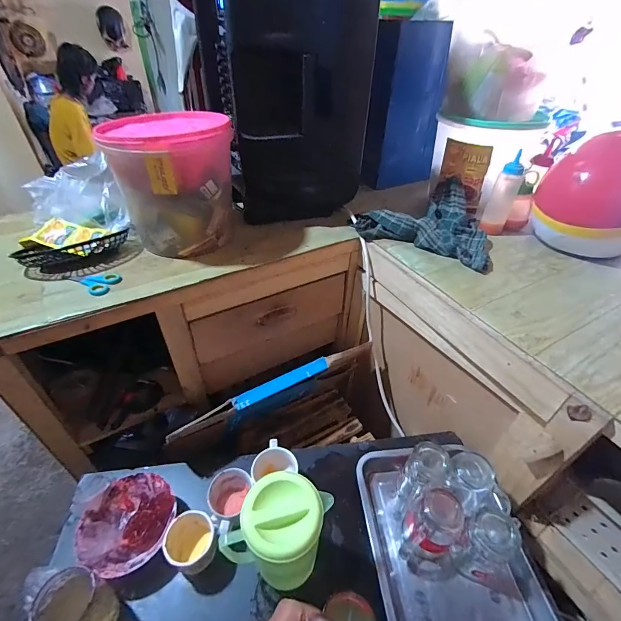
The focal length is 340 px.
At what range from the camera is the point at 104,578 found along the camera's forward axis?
1.728ft

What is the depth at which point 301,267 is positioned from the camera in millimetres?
802

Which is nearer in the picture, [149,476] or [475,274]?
[149,476]

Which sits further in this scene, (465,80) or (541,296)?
(465,80)

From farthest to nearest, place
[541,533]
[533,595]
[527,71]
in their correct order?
[527,71], [541,533], [533,595]

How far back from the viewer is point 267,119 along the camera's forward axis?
72.4 cm

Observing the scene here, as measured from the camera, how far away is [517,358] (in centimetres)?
57.3

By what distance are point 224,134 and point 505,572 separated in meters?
0.953

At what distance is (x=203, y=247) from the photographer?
0.760 metres

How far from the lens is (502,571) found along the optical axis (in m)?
0.580

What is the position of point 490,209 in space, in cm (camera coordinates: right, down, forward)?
(45.4, -25.5, 86.6)

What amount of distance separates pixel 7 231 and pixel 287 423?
865 millimetres

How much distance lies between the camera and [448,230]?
2.613ft

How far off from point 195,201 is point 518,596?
2.973ft

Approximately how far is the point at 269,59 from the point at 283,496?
2.485 feet

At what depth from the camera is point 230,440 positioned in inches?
32.93

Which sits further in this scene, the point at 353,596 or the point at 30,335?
the point at 30,335

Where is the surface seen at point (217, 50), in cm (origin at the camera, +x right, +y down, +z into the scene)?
(-20.5, -57.5, 75.9)

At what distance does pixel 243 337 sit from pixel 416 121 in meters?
0.893

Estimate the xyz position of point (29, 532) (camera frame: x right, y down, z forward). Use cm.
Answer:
(-106.9, 84.6, 130.9)

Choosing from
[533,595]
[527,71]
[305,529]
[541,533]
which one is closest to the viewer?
[305,529]

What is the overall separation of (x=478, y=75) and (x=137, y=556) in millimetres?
1141

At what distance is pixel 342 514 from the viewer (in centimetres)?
64.1
